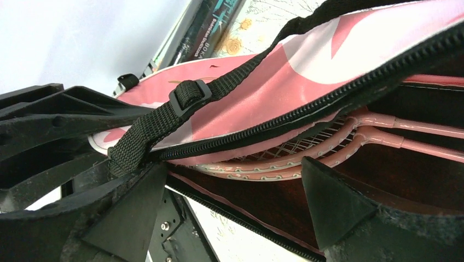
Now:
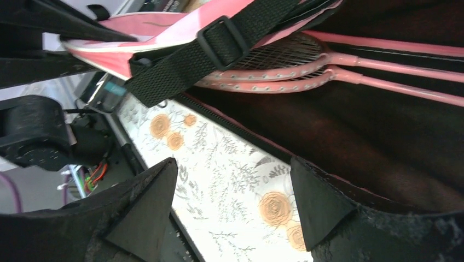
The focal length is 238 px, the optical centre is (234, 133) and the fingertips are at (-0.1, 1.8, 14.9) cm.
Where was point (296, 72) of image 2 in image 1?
[323, 149]
